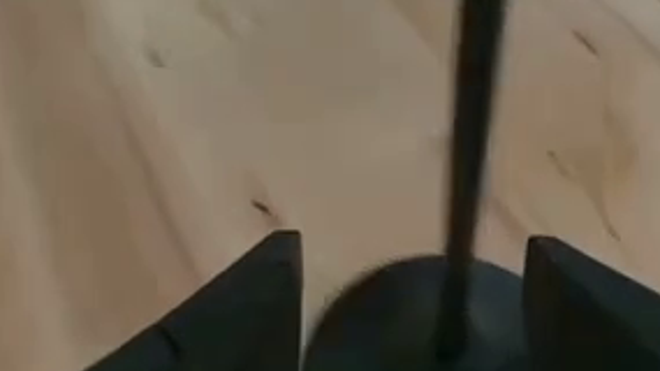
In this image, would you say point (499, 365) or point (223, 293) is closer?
point (223, 293)

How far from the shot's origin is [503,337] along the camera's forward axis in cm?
17.9

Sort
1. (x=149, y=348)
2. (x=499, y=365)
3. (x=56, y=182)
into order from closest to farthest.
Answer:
(x=149, y=348) → (x=499, y=365) → (x=56, y=182)

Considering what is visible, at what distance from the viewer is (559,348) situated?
0.089 metres

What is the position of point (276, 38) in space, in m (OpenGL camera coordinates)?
(-0.018, 0.050, -0.253)

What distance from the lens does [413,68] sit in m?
0.240

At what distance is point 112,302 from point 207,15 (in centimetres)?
11.1

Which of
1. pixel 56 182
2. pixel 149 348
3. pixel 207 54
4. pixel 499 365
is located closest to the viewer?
pixel 149 348

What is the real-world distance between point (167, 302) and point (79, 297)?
2.3 cm

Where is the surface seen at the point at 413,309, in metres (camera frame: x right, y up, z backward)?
(0.020, -0.030, -0.184)

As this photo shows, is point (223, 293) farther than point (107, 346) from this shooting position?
No

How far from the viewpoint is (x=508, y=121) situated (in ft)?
0.734

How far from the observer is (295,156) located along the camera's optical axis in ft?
0.726

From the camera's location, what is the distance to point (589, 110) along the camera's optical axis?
0.224 m

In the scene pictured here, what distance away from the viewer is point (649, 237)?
19.7cm

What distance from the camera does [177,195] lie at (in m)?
0.216

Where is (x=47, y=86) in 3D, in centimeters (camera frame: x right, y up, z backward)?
(-9.2, 3.2, -24.7)

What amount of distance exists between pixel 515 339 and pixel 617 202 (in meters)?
0.053

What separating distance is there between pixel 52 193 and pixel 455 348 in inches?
4.87

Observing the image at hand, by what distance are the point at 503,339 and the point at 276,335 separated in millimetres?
107

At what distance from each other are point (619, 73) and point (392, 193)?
0.085 meters

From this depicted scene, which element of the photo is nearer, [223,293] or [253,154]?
[223,293]

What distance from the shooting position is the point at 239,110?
0.234 m
